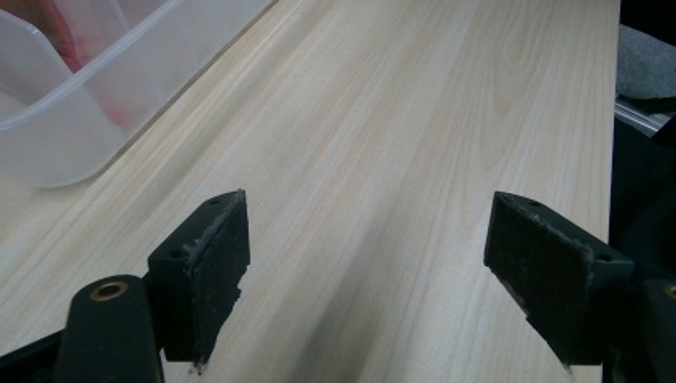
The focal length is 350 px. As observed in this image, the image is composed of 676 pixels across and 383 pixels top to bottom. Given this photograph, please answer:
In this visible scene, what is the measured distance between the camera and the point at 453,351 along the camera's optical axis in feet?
0.451

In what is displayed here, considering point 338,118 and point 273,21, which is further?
point 273,21

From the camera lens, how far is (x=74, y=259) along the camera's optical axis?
0.133 meters

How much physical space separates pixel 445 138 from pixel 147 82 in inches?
5.68

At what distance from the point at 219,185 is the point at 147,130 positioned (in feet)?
0.151

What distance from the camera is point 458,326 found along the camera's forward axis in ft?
0.467

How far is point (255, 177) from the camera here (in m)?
0.160

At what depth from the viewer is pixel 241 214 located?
0.281 ft

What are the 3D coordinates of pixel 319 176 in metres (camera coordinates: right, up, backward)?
(-0.009, 0.007, -0.165)

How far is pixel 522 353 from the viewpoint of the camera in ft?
0.462

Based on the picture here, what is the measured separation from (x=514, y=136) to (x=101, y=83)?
196 mm

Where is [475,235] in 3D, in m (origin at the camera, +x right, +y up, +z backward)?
(0.065, -0.020, -0.163)

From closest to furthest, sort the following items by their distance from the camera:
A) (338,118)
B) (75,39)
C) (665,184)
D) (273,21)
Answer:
(75,39) → (338,118) → (273,21) → (665,184)

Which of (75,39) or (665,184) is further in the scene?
(665,184)

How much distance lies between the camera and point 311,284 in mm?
142

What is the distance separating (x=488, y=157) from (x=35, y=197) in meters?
0.211

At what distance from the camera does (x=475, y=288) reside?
0.495 feet
